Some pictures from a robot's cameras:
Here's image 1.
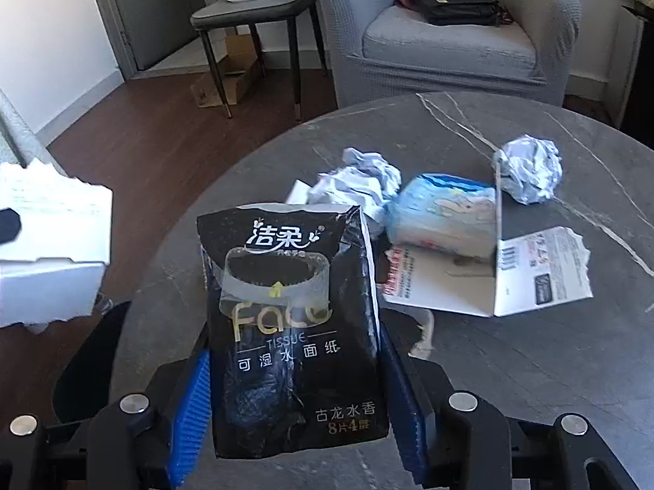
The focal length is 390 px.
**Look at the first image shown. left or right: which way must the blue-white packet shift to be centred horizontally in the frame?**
left

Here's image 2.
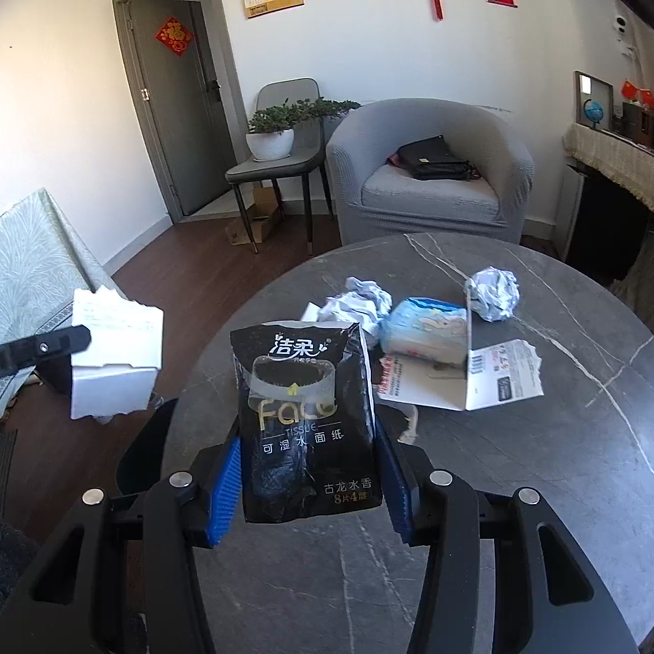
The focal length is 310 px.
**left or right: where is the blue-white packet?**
right

